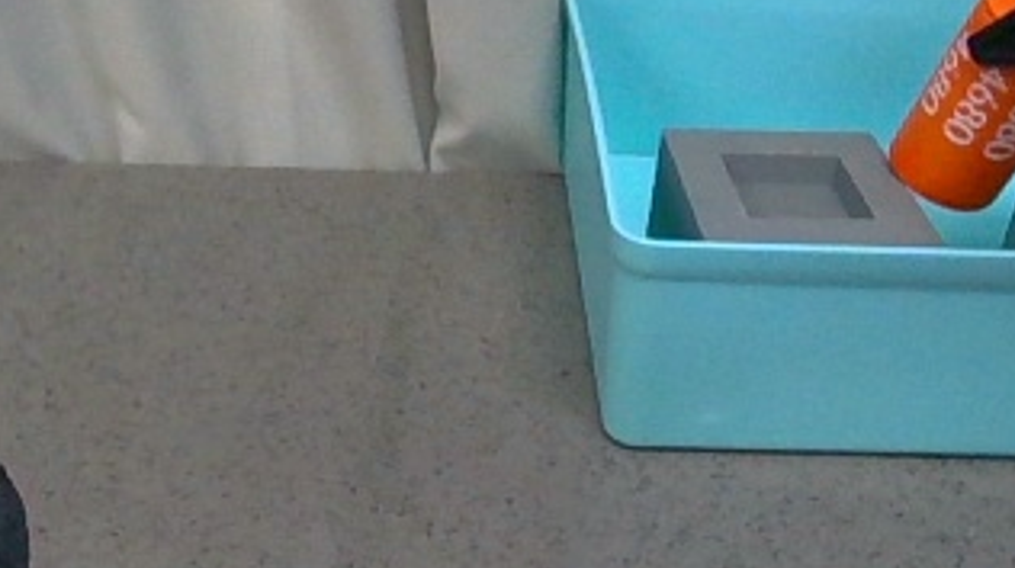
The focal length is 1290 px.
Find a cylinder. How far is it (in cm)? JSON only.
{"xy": [981, 117], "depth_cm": 47.7}
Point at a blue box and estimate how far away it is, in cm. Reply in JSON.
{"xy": [974, 341], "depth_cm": 44.7}
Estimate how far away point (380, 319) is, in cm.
55.5
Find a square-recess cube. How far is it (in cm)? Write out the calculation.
Pixel: (730, 187)
Edge pixels: (657, 184), (908, 190)
Size in pixels = sqrt((908 - 657)**2 + (190 - 184)**2) = 251 px
Real size ~ 9.5 cm
Distance from the camera = focal length * real size / size in pixels = 1290 * 9.5 / 251 = 48.8 cm
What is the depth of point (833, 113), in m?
0.655
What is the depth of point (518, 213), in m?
0.630
